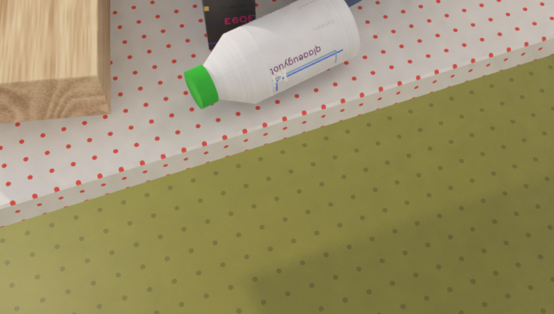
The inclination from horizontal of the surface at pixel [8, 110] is 90°.
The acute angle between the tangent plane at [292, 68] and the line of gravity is 24°.
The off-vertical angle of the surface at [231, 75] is 42°.
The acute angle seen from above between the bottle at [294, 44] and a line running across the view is 30°.
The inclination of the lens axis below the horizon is 61°.
